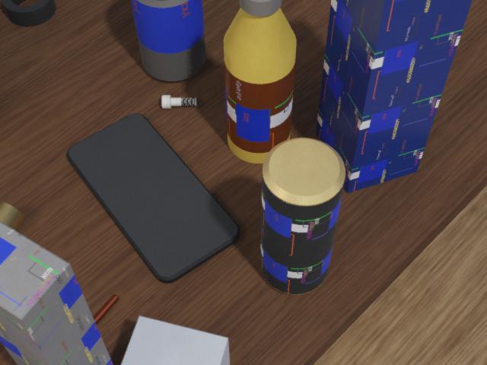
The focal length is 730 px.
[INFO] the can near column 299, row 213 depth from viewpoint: 46.1 centimeters
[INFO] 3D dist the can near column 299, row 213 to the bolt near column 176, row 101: 24.0 centimeters
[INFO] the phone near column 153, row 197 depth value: 60.3 centimeters
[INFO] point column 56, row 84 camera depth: 68.6 centimeters
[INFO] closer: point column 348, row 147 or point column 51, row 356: point column 51, row 356
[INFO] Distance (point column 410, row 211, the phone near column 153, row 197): 21.2 centimeters
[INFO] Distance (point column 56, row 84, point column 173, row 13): 14.7 centimeters
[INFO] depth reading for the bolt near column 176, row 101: 66.0 centimeters
